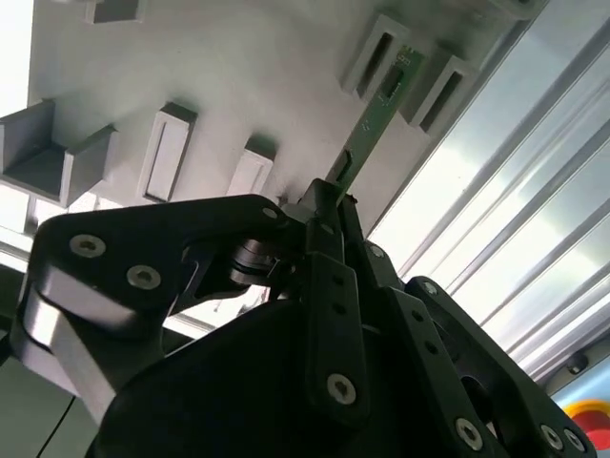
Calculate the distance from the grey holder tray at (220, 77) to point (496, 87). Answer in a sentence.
The segment joining the grey holder tray at (220, 77) and point (496, 87) has a length of 5.6in.

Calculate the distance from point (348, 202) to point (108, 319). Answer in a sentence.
The segment joining point (348, 202) and point (108, 319) has a length of 4.3in.

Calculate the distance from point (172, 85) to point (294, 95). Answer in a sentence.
The segment joining point (172, 85) and point (294, 95) has a length of 2.5in.

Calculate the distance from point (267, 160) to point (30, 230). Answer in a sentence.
The segment joining point (267, 160) and point (30, 230) has a length of 7.2in.

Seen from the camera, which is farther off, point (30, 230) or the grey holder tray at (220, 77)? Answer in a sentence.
Looking at point (30, 230) and the grey holder tray at (220, 77), the one further back is point (30, 230).

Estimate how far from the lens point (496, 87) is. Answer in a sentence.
Relative to the camera, point (496, 87) sits at a depth of 7.7in.

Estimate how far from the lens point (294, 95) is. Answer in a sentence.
From the viewpoint of this photo, point (294, 95) is 7.6in away.

